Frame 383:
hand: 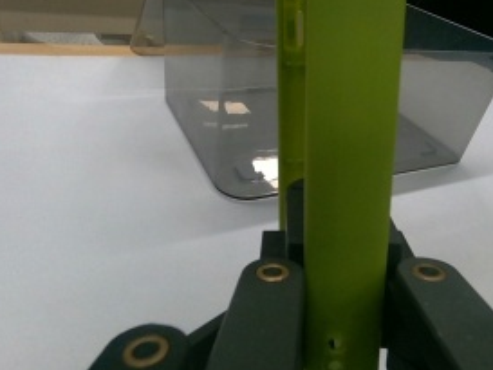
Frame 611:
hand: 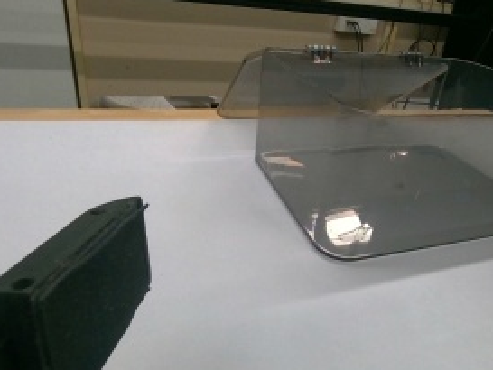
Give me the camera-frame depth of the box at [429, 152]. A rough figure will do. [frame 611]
8 inches
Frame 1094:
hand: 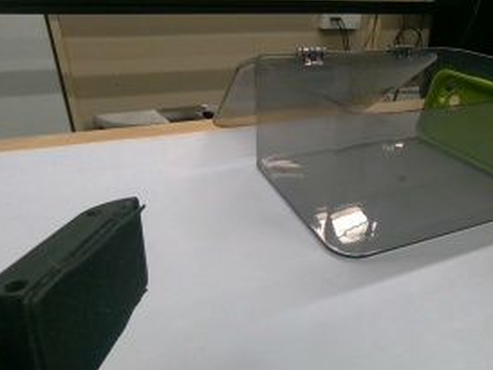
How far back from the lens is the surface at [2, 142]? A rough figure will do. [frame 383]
11 inches
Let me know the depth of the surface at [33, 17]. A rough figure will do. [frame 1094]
48 inches
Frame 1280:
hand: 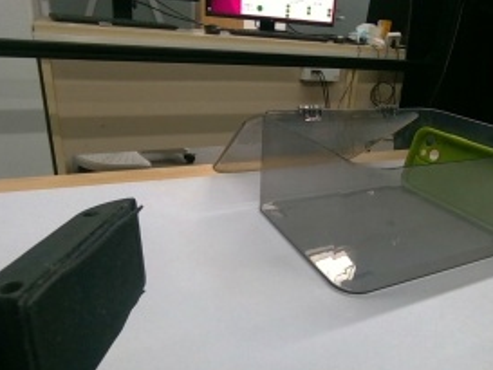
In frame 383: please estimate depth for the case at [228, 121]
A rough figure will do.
9 inches
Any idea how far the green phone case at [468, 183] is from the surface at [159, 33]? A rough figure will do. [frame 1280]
50 inches
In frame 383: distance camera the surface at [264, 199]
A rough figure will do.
10 inches
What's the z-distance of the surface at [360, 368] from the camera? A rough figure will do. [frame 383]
3 inches
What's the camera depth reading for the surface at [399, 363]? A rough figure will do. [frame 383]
3 inches
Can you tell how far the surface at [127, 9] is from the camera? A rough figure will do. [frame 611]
51 inches
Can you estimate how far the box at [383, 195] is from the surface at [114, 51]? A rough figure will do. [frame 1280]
38 inches
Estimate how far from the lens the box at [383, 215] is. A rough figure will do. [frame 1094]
9 inches
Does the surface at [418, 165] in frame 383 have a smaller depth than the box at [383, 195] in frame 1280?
nope
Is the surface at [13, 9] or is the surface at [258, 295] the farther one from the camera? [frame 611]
the surface at [13, 9]
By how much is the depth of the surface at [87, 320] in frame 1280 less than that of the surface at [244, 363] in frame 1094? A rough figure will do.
4 inches
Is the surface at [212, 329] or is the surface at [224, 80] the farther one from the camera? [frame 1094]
the surface at [224, 80]
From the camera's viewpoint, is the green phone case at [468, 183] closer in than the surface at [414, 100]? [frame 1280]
yep
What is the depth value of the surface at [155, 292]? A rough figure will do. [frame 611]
8 inches
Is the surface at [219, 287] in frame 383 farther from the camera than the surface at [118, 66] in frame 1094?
nope
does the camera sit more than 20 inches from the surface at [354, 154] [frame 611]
nope
